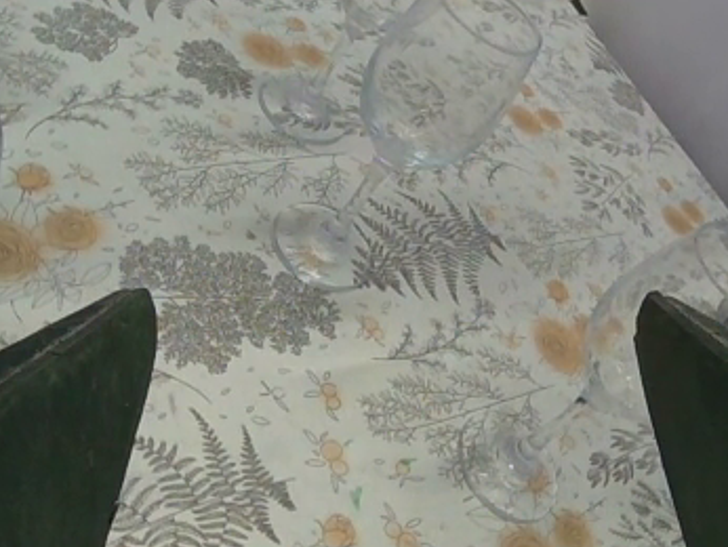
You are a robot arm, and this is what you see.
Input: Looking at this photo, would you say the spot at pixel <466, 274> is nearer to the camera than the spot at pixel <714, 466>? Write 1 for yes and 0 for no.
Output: 0
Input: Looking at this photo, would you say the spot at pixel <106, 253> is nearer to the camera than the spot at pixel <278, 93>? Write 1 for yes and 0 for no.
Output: 1
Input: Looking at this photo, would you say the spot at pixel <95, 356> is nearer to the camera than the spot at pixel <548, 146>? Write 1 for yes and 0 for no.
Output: 1
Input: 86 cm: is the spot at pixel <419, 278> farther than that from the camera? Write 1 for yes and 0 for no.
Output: 0
